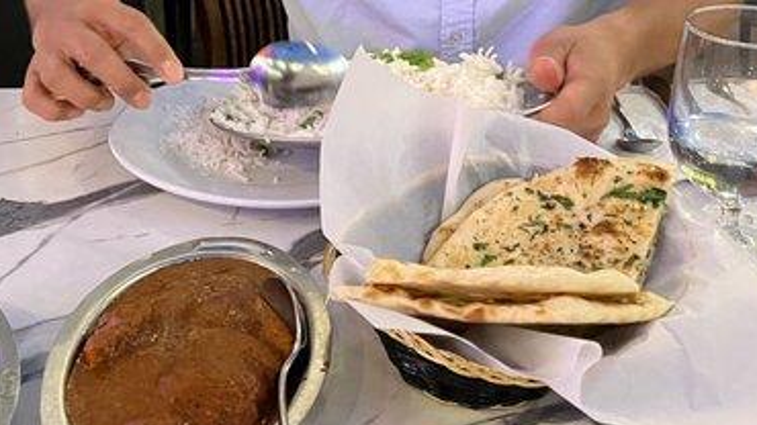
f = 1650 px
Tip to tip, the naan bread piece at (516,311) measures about 17 cm.
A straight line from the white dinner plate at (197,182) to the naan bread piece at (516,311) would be 40 cm long.
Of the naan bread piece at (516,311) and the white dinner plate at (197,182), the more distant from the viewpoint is the white dinner plate.
